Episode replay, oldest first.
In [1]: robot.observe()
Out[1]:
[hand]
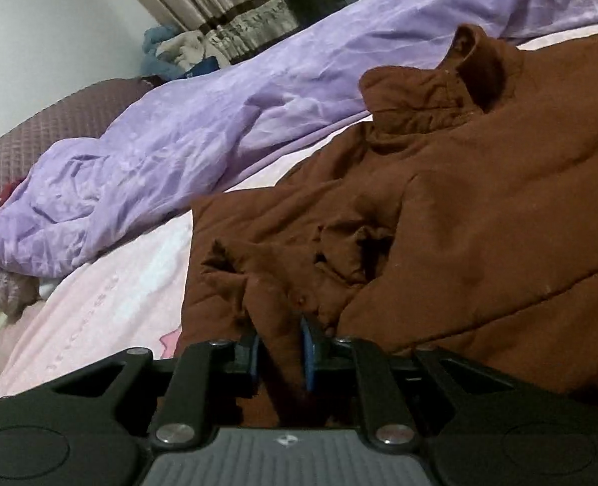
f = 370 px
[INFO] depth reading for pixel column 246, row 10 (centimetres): 194.8
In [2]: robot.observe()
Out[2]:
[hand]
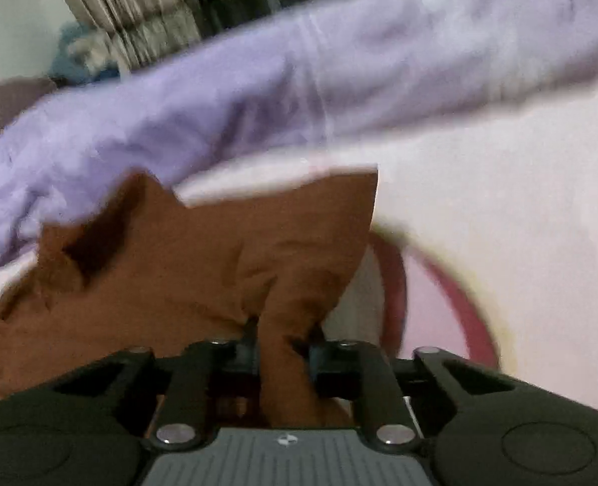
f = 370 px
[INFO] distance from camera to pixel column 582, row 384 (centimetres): 11.8
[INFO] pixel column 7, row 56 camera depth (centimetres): 161.1
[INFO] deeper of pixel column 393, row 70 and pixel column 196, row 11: pixel column 196, row 11
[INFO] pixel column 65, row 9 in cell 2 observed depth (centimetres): 193.8
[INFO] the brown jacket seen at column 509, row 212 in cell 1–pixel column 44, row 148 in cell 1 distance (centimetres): 161.7
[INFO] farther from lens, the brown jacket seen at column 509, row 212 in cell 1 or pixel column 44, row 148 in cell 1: pixel column 44, row 148 in cell 1
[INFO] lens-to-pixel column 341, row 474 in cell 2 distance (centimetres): 4.8
